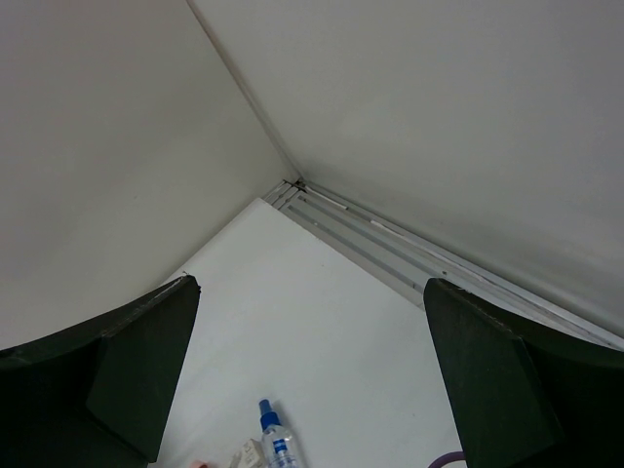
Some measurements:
**Question:** Please report the distance between the lens and the surface at [433, 237]. (in cm) Roughly is fine. Just the number.
**Answer:** 60

**Question:** Find the distance between the surface at [320, 440] and the camera. (in cm) Roughly is fine. Just the number.
**Answer:** 44

**Question:** Between the surface at [550, 341] and the surface at [543, 34], what's closest to the camera?
**Answer:** surface at [550, 341]

**Question:** what depth is the surface at [40, 413] at
(in cm) Roughly is fine. Just the number.
**Answer:** 7

**Question:** Give me the range from the camera to the surface at [331, 166]. (in cm) Roughly is fine. Just the number.
**Answer:** 71

**Question:** How much is the distance from the surface at [40, 413] to the surface at [331, 166], in cm? Roughly is fine. Just the number.
**Answer:** 67

